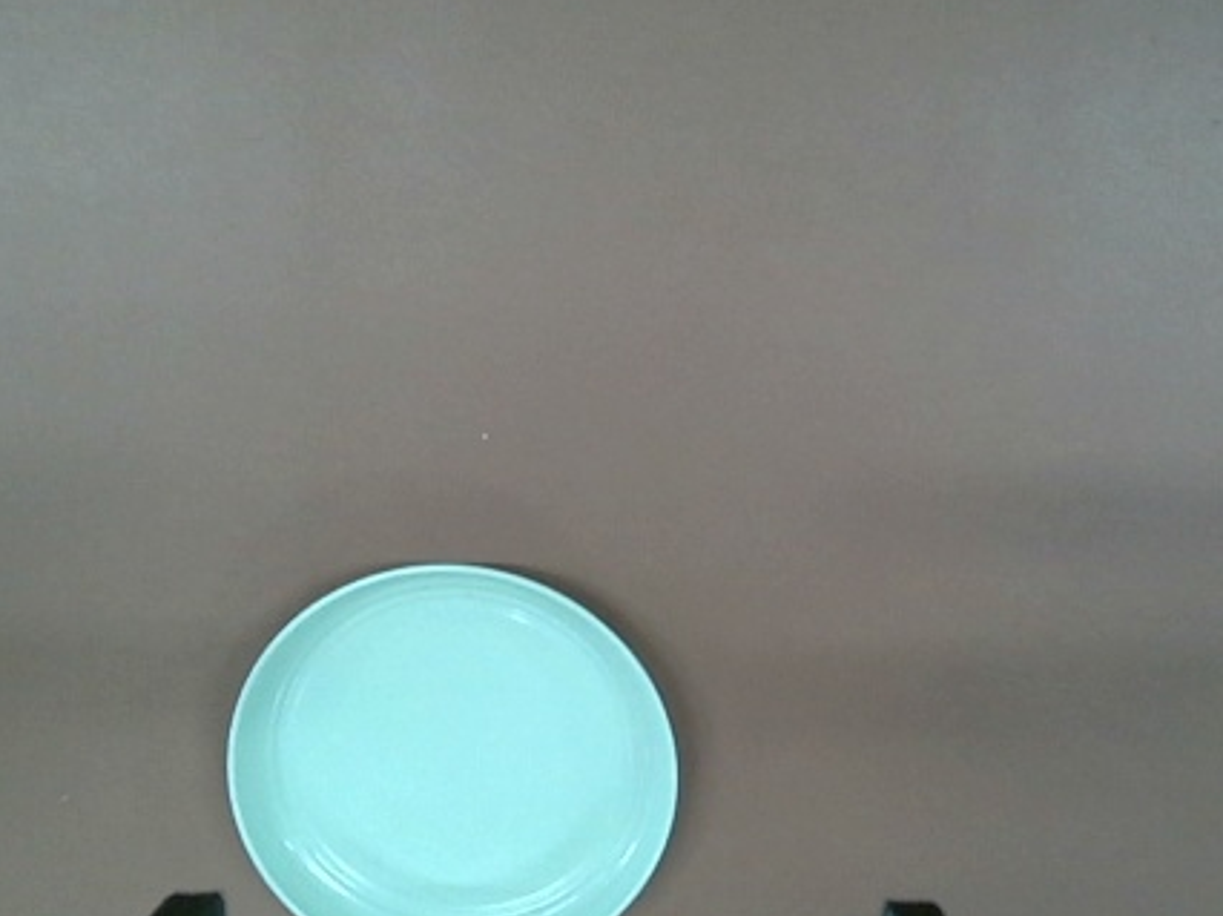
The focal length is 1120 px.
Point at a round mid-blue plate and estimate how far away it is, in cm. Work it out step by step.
Position in the image: (449, 739)
Edge pixels: (228, 772), (676, 772)
Size in the image = 676 - 228 = 448 px
Physical size: about 19.8 cm
Distance = focal length * physical size / size in the image = 1120 * 19.8 / 448 = 49.5 cm
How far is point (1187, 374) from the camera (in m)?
0.475
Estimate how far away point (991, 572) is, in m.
0.494
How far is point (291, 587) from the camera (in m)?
0.494
